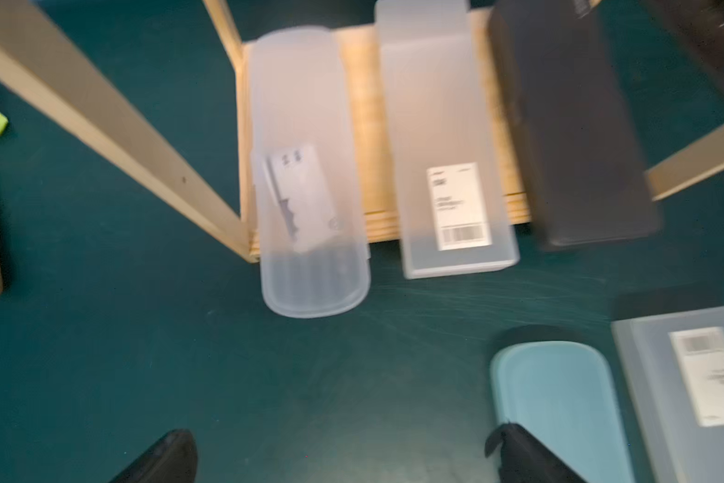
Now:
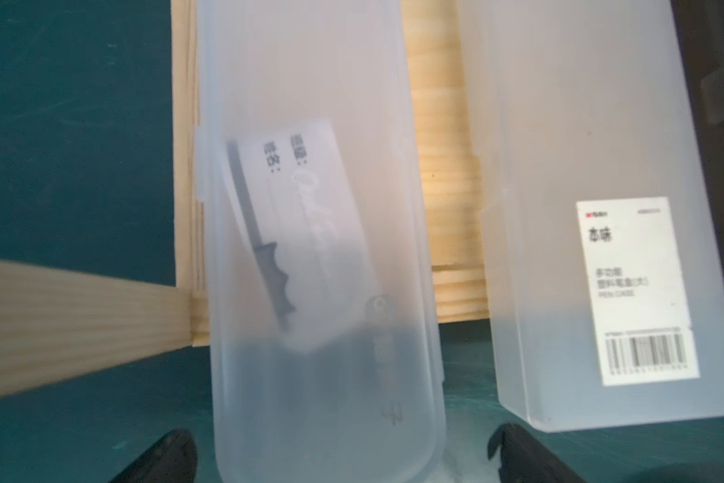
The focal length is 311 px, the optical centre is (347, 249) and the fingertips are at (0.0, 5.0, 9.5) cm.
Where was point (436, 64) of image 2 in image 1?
[373, 111]
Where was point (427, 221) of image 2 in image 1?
[365, 188]
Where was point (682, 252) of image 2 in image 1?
[483, 187]
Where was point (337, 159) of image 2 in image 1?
[315, 159]
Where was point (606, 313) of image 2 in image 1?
[442, 217]
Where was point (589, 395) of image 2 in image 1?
[433, 255]
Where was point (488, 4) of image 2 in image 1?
[389, 81]
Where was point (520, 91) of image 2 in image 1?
[405, 121]
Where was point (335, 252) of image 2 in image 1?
[316, 201]
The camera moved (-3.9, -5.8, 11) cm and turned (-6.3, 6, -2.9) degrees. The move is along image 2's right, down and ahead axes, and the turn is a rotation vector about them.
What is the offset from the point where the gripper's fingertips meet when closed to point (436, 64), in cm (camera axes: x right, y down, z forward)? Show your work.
Match in image 1: (373, 111)
Lens distortion: small
Corrected for the turn = (373, 111) rotated by (6.3, -6, 2.9) degrees = (349, 69)
Shift in x = 349 − 436 = -87 px
Pixels from centre = 349 − 347 = 2 px
Depth = (focal length × move right − pixels from centre × move ahead) ÷ shift = (311 × (-3.9) − 2 × 11) ÷ (-87) = (-1212.9 − 22) ÷ (-87) = -1234.9 ÷ (-87) = 14.2 cm
Right of the camera ≈ 4.1 cm
Down from the camera ≈ -8.0 cm
Offset = (right, down, depth) − fingertips = (4.1, -8.0, 14.2) − (0.0, 5.0, 9.5) = (4.1, -13.0, 4.7) cm
Would the fingertips close on that exact spot? no
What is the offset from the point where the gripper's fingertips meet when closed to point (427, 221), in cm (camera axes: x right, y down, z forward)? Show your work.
Match in image 1: (365, 188)
Lens distortion: small
Corrected for the turn = (365, 188) rotated by (6.3, -6, 2.9) degrees = (336, 152)
Shift in x = 336 − 427 = -91 px
Pixels from centre = 336 − 347 = -11 px
Depth = (focal length × move right − pixels from centre × move ahead) ÷ shift = (311 × (-3.9) − (-11) × 11) ÷ (-91) = (-1212.9 − (-121)) ÷ (-91) = -1091.9 ÷ (-91) = 12.0 cm
Right of the camera = (x − centre x) × depth ÷ focal length = (427 − 347) × 12.0 ÷ 311 = 3.1 cm
Down from the camera = (y − centre y) × depth ÷ focal length = (221 − 249) × 12.0 ÷ 311 = -1.1 cm
Offset = (right, down, depth) − fingertips = (3.1, -1.1, 12.0) − (0.0, 5.0, 9.5) = (3.1, -6.1, 2.5) cm
Would the fingertips close on that exact spot? no
